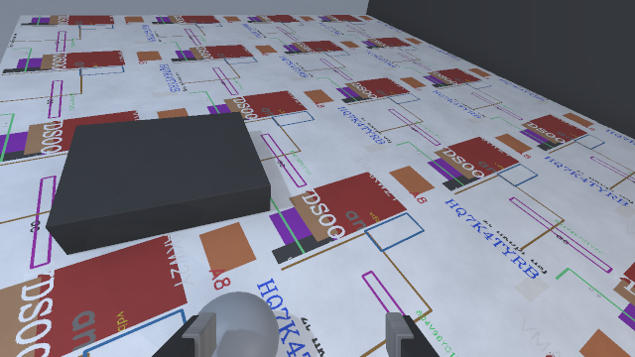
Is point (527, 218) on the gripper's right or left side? right
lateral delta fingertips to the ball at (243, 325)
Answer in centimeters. left by 3.3 cm
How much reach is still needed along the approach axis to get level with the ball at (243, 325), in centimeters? 1.8 cm
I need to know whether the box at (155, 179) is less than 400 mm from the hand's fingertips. yes
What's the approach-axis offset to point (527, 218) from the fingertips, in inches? 7.7 in
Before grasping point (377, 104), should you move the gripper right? yes
